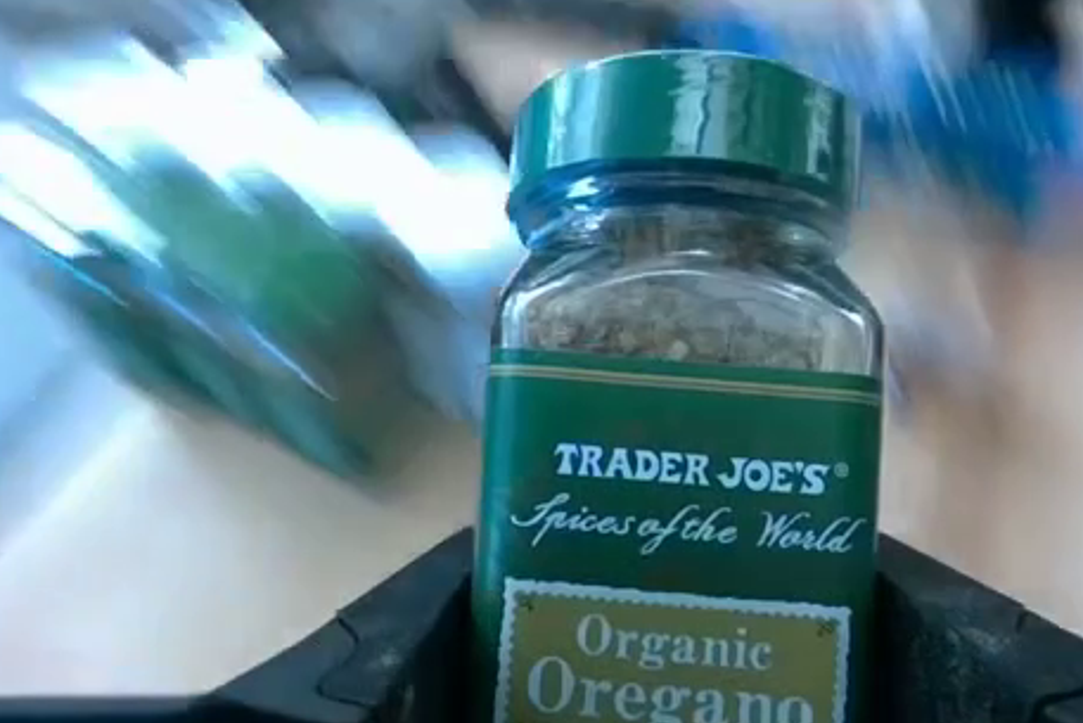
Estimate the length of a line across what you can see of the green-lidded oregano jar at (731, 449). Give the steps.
Actual size ≈ 4.1 cm
Edge pixels: (484, 438), (877, 456)
Size in the image = √((877 - 484)² + (456 - 438)²) = 393 px
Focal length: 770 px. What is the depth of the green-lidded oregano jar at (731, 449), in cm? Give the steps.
Distance from the camera = focal length × actual size / size in the image = 770 × 4.1 / 393 = 8.0 cm
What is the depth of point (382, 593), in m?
0.08
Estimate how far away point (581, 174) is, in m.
0.08
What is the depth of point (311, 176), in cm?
25.1
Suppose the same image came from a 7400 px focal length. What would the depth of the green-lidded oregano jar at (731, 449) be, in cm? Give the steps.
Distance from the camera = focal length × actual size / size in the image = 7400 × 4.1 / 393 = 77.2 cm
